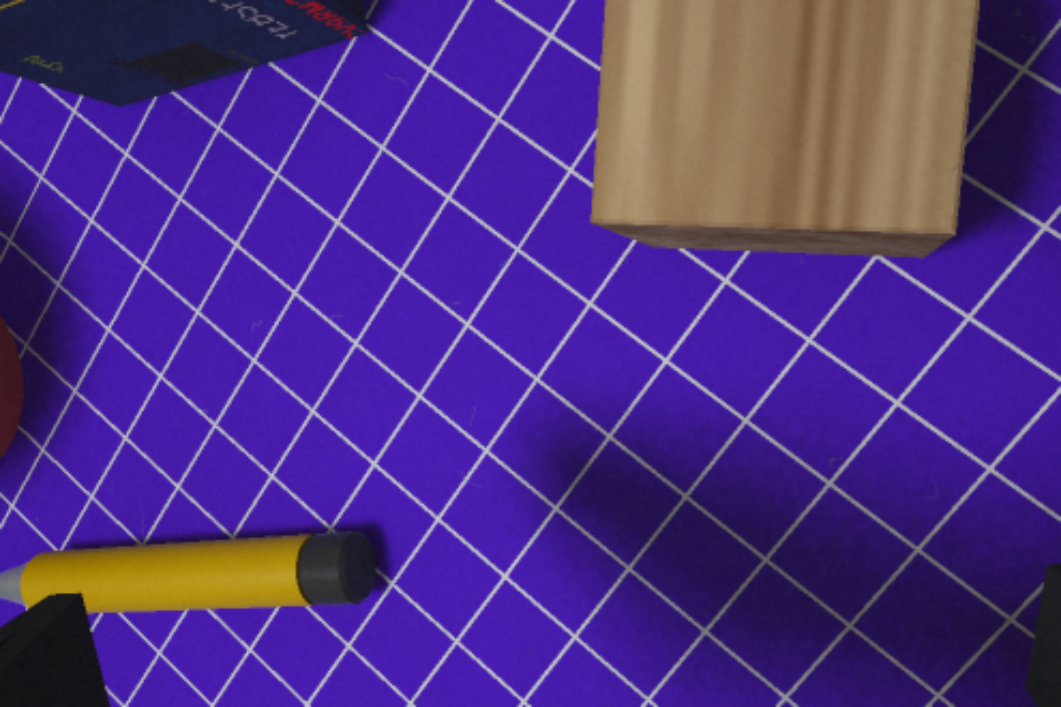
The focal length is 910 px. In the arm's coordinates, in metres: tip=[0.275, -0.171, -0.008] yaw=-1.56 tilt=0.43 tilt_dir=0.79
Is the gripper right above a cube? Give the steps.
Cube: pixel (783, 123)
Spot straight below the gripper: (679, 502)
Gap right in the picture ≈ 0.022 m
Gap up in the picture ≈ 0.058 m
Picture right, in the arm's axes = (cos(yaw), sin(yaw)) = (cos(-1.56), sin(-1.56)) = (0.011, -1.000)
Picture up, in the arm's axes = (-sin(yaw), cos(yaw)) = (1.000, 0.011)
Move = gap right * picture right + gap up * picture up = 0.022 * (0.011, -1.000) + 0.058 * (1.000, 0.011) = (0.058, -0.021) m
New position = tip + move = (0.275, -0.171) + (0.058, -0.021) = (0.333, -0.192) m
Distance to move = sqrt(0.058^2 + (-0.021)^2) = 0.062 m
Lined up (within 0.02 m)? 0.062 >= 0.02, so no
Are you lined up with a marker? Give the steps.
Marker: pixel (200, 575)
Spot straight below the gripper: (679, 502)
Gap right in the picture ≈ -0.097 m
Gap up in the picture ≈ -0.015 m
Picture right, in the arm's axes = (cos(yaw), sin(yaw)) = (cos(-1.56), sin(-1.56)) = (0.011, -1.000)
Picture up, in the arm's axes = (-sin(yaw), cos(yaw)) = (1.000, 0.011)
Move = gap right * picture right + gap up * picture up = -0.097 * (0.011, -1.000) + (-0.015) * (1.000, 0.011) = (-0.016, 0.097) m
New position = tip + move = (0.275, -0.171) + (-0.016, 0.097) = (0.259, -0.074) m
Distance to move = sqrt((-0.016)^2 + 0.097^2) = 0.098 m
Lined up (within 0.02 m)? 0.098 >= 0.02, so no
